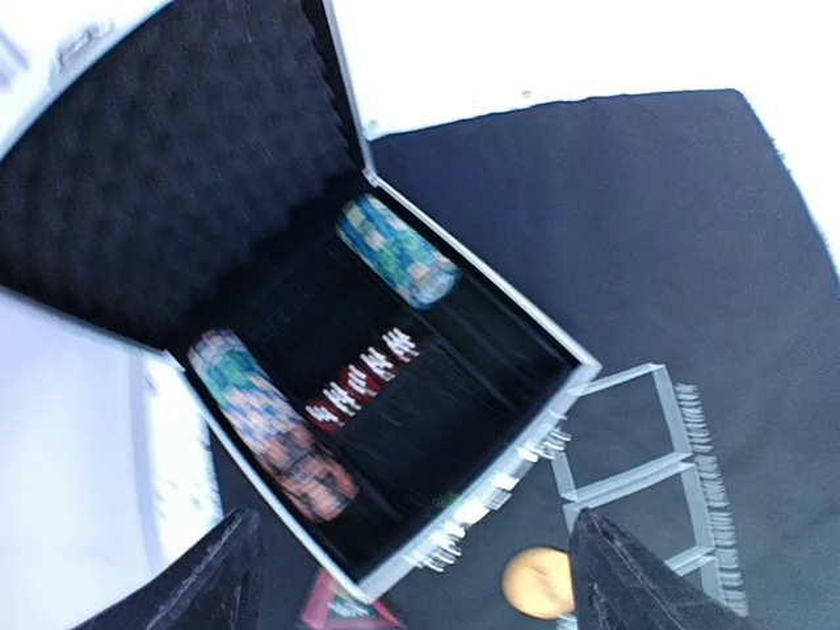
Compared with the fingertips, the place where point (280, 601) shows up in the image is lower.
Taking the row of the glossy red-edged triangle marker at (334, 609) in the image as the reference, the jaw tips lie above it.
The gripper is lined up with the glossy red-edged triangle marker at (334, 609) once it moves 57 millimetres left and 207 millimetres down.
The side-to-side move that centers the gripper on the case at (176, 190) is 123 millimetres left.
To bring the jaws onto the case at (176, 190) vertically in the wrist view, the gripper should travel 55 millimetres up.
